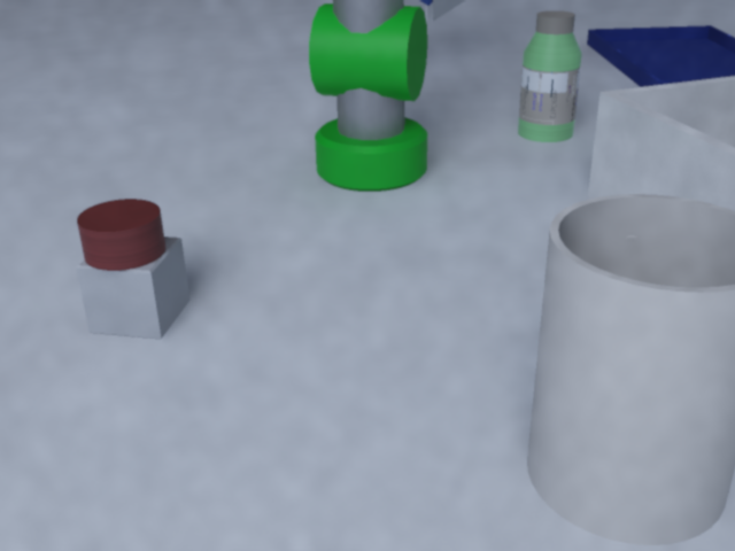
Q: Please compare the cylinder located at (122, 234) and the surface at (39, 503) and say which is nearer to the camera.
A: the surface at (39, 503)
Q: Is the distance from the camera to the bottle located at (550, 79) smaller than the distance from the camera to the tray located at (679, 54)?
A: yes
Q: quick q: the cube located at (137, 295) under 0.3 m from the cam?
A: no
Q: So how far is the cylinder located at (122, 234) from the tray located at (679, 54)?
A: 0.746 m
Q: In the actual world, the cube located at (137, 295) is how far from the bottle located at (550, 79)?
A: 0.400 m
